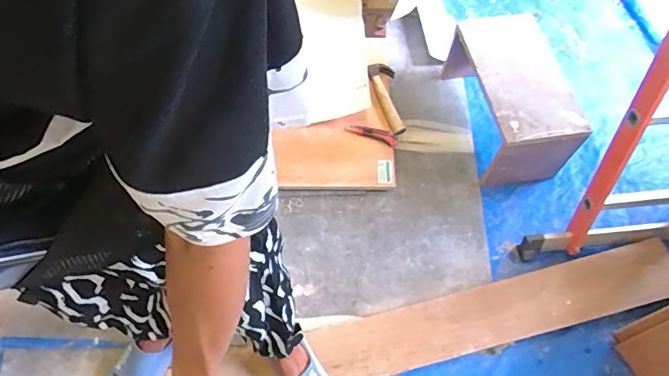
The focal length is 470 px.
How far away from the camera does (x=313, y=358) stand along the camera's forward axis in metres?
1.16

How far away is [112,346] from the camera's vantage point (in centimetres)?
122.7

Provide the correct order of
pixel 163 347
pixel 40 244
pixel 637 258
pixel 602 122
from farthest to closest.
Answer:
pixel 602 122, pixel 637 258, pixel 163 347, pixel 40 244

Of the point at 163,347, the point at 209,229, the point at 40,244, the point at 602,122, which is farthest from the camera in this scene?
the point at 602,122

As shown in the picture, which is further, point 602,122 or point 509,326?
point 602,122

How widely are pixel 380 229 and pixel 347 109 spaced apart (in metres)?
0.42

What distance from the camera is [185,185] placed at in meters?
0.24

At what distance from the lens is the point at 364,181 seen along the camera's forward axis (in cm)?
149.2

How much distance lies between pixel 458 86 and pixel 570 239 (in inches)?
26.68

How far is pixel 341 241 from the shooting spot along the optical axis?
1397 millimetres

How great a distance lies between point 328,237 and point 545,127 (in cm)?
67.8

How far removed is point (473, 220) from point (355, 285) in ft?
1.39

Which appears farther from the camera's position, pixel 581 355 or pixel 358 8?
pixel 358 8

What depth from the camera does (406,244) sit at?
1.39 meters

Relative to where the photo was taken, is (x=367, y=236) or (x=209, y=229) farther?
(x=367, y=236)

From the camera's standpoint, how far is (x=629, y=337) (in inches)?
48.70

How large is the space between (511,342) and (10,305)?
52.56 inches

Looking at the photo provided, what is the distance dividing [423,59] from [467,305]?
0.94 metres

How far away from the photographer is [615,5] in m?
2.03

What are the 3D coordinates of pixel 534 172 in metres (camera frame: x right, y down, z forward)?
(0.624, -0.047, 1.489)

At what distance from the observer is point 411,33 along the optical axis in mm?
1826

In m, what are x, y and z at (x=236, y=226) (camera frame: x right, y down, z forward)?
(-0.065, 0.025, 0.311)

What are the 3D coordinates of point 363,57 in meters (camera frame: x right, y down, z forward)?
(0.102, -0.463, 1.672)
